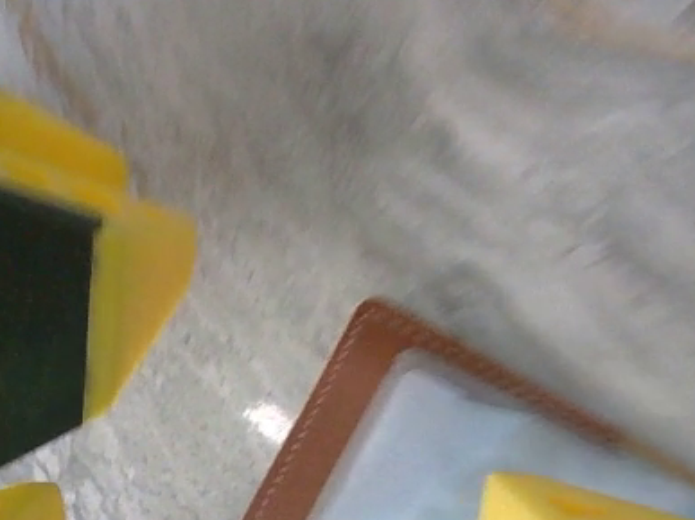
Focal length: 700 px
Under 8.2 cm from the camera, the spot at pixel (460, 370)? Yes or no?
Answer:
no
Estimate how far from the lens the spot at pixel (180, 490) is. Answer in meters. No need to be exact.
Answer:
0.19 m.
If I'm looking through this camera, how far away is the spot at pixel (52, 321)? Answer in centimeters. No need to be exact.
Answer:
Around 10 cm.
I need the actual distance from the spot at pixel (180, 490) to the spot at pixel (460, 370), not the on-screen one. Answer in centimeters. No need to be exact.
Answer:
Just about 9 cm.
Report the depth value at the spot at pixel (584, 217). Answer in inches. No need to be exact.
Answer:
It's about 6 in away.
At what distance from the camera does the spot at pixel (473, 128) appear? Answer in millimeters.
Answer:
Around 162 mm.
